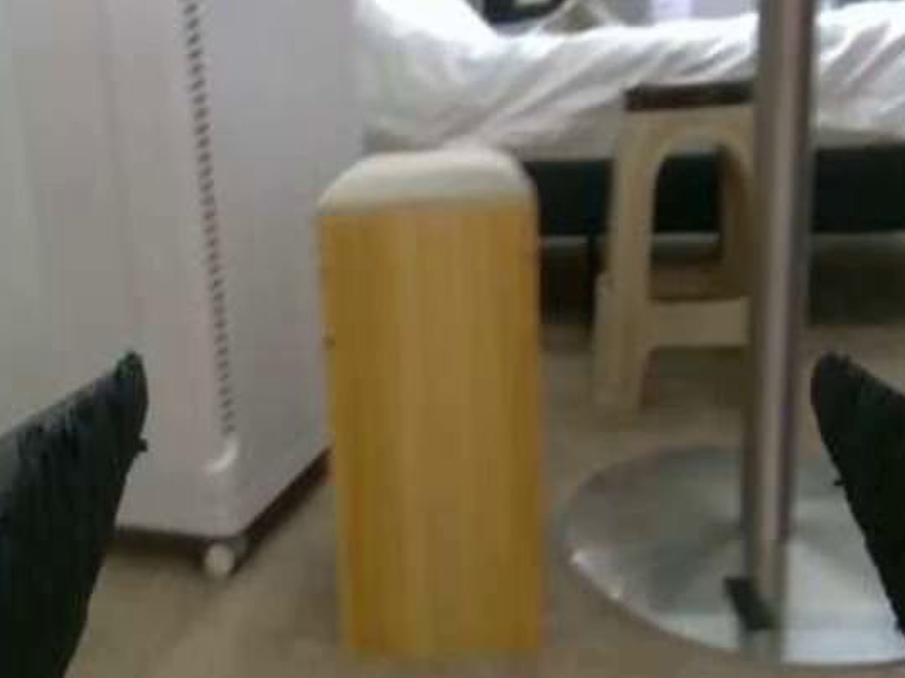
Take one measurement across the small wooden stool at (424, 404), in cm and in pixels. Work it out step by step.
Actual size ≈ 23.2 cm
Edge pixels: (332, 410), (540, 398)
Size in the image = √((540 − 332)² + (410 − 398)²) = 208 px
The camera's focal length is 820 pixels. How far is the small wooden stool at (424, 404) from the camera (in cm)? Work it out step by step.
Depth = focal length × actual size ÷ size in the image = 820 × 23.2 ÷ 208 = 91.5 cm
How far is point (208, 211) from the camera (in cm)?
105.1
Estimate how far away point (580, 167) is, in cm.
208.0
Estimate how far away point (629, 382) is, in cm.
160.6
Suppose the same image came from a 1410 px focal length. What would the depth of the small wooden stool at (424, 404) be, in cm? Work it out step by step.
Depth = focal length × actual size ÷ size in the image = 1410 × 23.2 ÷ 208 = 157.3 cm
